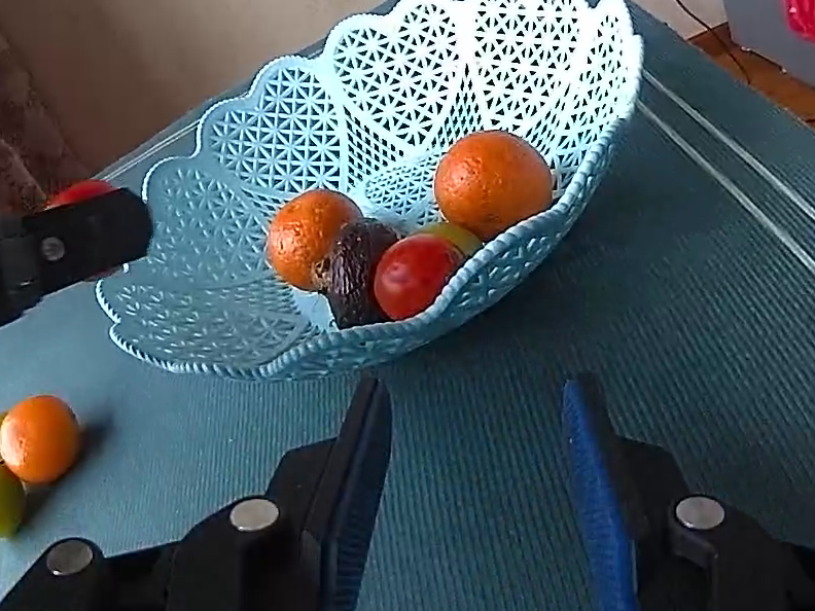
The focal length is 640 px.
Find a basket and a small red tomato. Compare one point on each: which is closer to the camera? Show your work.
Basket: at (547, 66), depth ~ 25.6 cm
Small red tomato: at (422, 261), depth ~ 17.3 cm
Compare the depths: 17.3 < 25.6
Answer: small red tomato
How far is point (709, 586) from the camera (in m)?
0.063
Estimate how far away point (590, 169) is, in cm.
14.7
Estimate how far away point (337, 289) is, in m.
0.190
